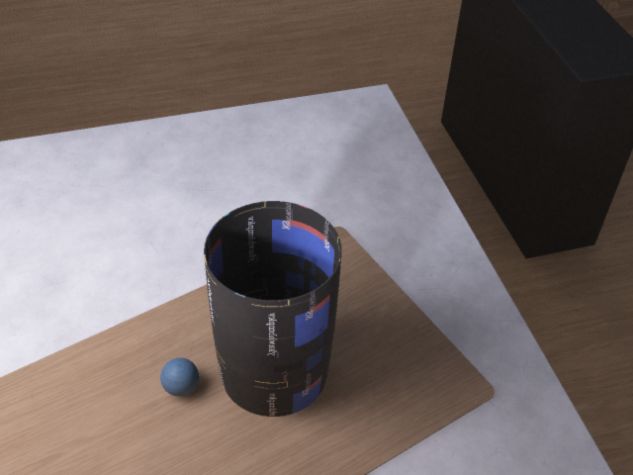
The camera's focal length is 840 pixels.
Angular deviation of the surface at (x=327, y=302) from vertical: 1°
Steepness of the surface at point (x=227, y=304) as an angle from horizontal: 90°
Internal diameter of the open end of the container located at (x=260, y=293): 13.2 centimetres
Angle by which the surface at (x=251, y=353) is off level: 89°
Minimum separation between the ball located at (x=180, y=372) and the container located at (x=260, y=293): 2.3 centimetres
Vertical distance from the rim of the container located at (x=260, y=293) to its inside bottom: 20.1 centimetres
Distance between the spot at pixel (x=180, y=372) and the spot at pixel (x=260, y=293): 12.8 centimetres
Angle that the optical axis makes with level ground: 46°
